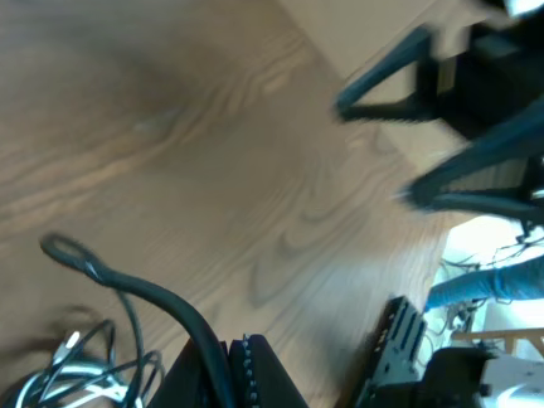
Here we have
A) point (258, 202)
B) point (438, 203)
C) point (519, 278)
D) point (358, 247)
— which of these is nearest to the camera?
point (438, 203)

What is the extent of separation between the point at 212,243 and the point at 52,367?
0.222m

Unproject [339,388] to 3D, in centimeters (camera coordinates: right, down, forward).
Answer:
(8.4, 23.2, 52.0)

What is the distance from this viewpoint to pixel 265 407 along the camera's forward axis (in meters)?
0.062

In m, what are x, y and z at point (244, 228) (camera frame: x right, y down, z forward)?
(-0.037, 0.032, 0.538)

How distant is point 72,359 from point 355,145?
639 mm

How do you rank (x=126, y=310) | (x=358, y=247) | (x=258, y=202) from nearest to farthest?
(x=126, y=310) < (x=258, y=202) < (x=358, y=247)

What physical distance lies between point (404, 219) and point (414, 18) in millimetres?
376

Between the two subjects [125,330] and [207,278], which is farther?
[207,278]

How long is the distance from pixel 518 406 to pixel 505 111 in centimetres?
28.1

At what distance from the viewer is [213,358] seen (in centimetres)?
7.9

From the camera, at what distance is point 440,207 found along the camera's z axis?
21.6 centimetres

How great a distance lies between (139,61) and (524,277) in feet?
5.844

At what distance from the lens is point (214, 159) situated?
1.830 ft

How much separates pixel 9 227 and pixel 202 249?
0.206 metres

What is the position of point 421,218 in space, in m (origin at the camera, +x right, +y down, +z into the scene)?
(0.296, 0.030, 0.856)

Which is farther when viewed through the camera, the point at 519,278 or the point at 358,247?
the point at 519,278

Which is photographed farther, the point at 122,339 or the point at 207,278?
the point at 207,278

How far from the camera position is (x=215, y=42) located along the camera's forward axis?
68.3 cm

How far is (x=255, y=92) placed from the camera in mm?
688

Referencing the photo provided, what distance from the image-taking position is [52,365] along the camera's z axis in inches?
12.65

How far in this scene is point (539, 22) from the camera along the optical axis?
0.252 m

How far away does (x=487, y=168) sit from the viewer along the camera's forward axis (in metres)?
0.202
